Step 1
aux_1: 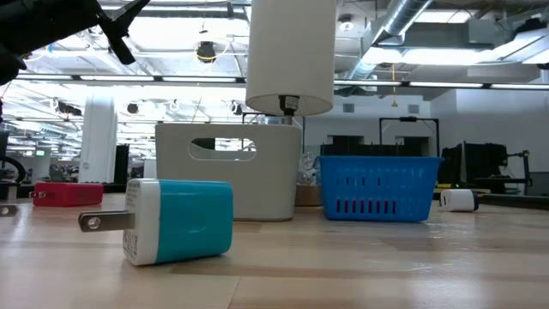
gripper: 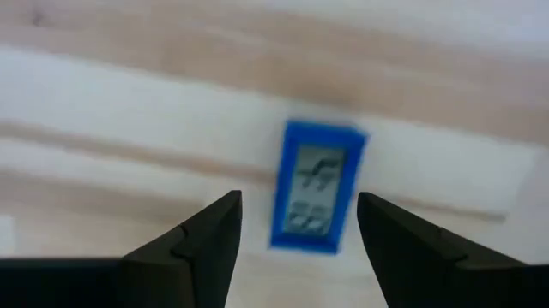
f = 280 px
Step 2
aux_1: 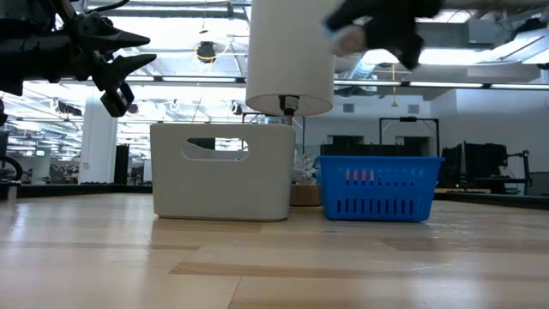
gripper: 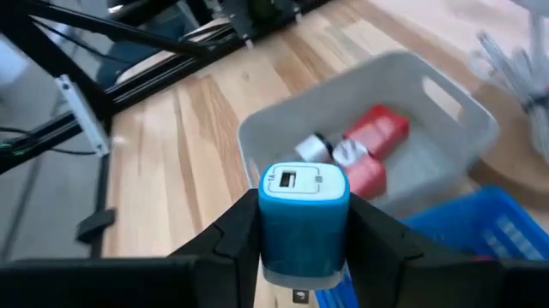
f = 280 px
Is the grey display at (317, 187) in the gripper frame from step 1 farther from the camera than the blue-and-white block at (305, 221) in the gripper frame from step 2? yes
